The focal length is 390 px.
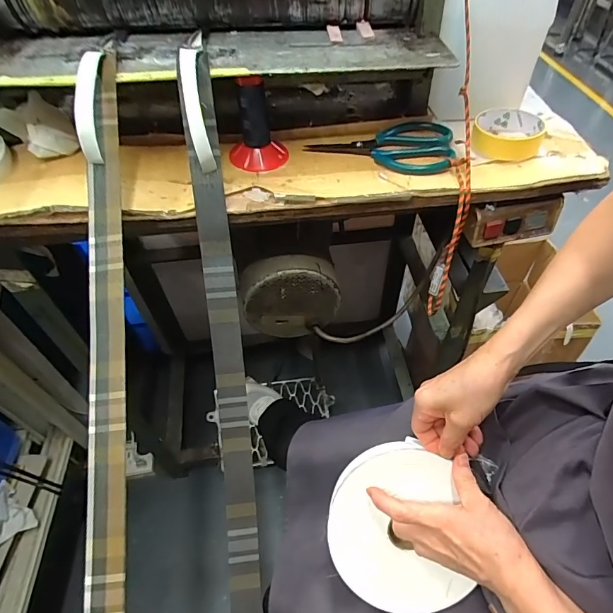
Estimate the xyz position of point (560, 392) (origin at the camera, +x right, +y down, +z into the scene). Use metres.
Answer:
(0.241, 0.082, 0.344)

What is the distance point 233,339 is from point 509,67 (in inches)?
17.87

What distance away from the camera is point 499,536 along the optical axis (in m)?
0.28

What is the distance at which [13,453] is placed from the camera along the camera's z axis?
810mm

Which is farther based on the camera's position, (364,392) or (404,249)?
(364,392)

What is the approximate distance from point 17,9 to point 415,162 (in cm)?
44.1

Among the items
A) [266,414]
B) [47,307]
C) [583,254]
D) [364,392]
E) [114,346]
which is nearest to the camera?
[583,254]

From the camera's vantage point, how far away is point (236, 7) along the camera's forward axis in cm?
48.3

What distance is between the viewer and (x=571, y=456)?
0.28 m

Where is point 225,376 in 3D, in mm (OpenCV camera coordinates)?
(-88, 81, 444)

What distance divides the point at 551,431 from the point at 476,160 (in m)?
0.32

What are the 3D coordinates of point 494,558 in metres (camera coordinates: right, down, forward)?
(0.147, 0.198, 0.272)

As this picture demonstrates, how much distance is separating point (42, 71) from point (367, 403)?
1.11 m

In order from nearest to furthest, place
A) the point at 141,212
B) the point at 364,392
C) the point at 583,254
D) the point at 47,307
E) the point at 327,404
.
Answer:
the point at 583,254
the point at 141,212
the point at 47,307
the point at 327,404
the point at 364,392

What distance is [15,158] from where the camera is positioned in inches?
20.03

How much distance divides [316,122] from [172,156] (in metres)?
0.18

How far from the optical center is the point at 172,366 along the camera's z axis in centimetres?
120.0

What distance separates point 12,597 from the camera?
0.68 m

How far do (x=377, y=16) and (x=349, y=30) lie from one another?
0.115ft

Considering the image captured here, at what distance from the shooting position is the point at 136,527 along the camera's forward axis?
913mm

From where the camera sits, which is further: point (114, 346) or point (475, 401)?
point (114, 346)

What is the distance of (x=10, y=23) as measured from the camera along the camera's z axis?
1.612ft

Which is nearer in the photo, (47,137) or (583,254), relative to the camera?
(583,254)
